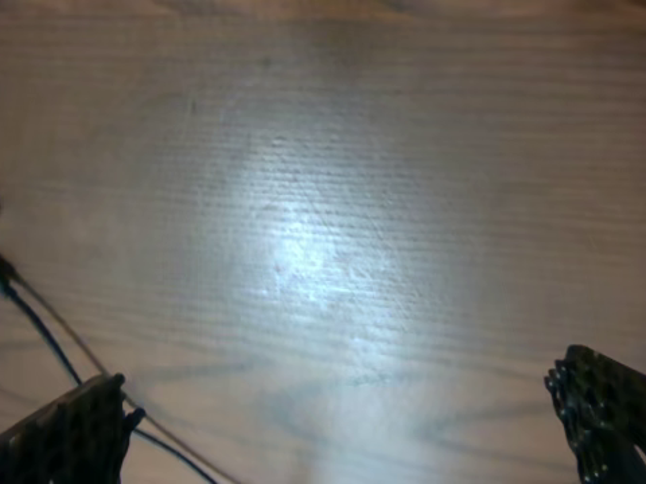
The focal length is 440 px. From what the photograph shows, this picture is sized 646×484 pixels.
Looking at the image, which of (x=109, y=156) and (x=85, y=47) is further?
(x=109, y=156)

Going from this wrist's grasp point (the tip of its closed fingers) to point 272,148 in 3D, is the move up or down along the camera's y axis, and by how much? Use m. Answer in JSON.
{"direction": "up", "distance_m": 0.076}

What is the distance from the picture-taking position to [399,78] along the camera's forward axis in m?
0.175

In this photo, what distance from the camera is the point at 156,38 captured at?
0.179 metres

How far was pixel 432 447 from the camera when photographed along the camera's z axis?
10.64 inches

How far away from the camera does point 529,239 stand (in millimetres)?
200

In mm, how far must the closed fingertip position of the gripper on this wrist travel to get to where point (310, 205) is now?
121

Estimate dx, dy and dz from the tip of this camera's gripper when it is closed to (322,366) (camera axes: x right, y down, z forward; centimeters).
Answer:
(0.0, 3.7, 15.5)

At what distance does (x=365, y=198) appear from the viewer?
0.656 feet

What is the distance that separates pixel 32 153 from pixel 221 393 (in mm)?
168

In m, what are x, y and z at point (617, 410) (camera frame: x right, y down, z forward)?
(0.050, 0.029, 0.073)

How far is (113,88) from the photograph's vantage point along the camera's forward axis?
19.0 cm

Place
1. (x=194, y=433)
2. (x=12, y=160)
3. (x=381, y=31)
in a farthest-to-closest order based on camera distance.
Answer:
1. (x=194, y=433)
2. (x=12, y=160)
3. (x=381, y=31)

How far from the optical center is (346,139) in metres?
0.188

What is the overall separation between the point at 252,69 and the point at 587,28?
129 mm

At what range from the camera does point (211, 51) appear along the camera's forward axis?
179 mm

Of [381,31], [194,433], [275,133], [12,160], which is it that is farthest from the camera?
[194,433]

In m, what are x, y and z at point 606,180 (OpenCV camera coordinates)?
(0.120, -0.026, 0.183)

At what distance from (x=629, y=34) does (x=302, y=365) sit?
8.43 inches

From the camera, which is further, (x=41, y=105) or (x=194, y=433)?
(x=194, y=433)

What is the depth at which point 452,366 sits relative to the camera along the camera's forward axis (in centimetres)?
23.9

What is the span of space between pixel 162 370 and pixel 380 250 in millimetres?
157

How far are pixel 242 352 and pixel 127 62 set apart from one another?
0.527ft

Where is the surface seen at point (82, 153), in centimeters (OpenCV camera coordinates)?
(-11.4, -4.2, 20.7)

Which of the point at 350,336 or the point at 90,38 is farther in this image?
the point at 350,336

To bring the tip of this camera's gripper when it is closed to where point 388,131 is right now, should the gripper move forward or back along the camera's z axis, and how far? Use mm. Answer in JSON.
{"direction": "forward", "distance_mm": 90}
